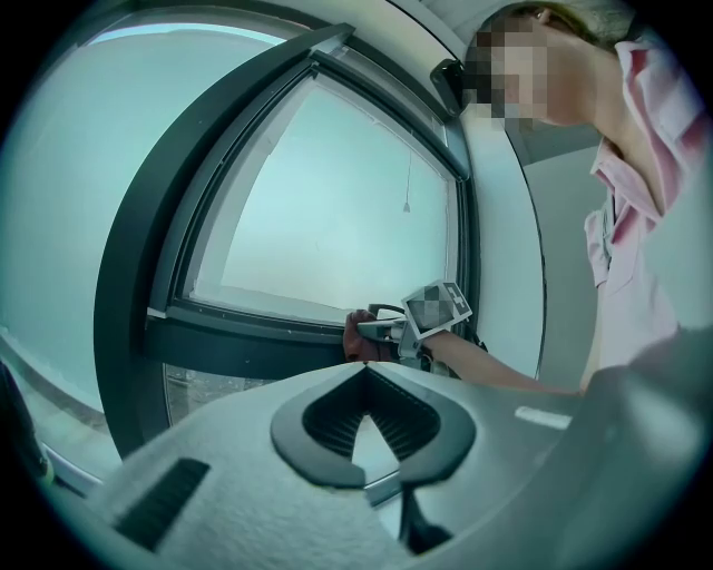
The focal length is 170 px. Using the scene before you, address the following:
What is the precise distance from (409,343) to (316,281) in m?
0.24

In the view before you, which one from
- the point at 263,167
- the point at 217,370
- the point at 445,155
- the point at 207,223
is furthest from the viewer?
the point at 445,155

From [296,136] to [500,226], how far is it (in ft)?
2.59

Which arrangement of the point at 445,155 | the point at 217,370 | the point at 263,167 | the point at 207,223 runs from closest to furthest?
the point at 217,370 < the point at 207,223 < the point at 263,167 < the point at 445,155

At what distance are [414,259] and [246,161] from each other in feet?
1.78

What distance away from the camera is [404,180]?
0.54 metres

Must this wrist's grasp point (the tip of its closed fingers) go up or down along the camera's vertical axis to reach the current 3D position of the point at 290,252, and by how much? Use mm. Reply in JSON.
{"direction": "up", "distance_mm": 121}

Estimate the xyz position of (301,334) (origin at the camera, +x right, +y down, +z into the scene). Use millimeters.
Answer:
(-99, 85, 267)

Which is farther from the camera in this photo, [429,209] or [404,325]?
[429,209]

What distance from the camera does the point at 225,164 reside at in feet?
0.70

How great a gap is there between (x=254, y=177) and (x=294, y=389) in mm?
409

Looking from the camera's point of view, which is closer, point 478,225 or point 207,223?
point 207,223

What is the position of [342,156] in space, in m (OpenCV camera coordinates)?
(-0.051, -0.362, 0.409)

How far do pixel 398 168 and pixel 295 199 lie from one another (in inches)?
15.80

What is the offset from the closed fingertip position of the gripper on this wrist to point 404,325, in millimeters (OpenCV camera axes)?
(59, 10, 135)

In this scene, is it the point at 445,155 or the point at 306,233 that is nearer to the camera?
the point at 306,233

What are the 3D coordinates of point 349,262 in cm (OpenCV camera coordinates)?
(-2.8, -5.4, 41.7)

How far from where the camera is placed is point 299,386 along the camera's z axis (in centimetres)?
7.5

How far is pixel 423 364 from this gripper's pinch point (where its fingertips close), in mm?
173

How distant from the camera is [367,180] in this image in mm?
452

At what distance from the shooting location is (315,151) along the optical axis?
368mm

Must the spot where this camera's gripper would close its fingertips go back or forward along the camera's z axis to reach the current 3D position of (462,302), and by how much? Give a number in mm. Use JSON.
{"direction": "forward", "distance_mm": 114}

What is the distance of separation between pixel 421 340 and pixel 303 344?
7.69 inches

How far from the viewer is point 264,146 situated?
0.973ft

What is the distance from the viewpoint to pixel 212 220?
25.3 cm

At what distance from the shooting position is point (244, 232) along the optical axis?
0.29 m

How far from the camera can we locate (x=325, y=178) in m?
0.38
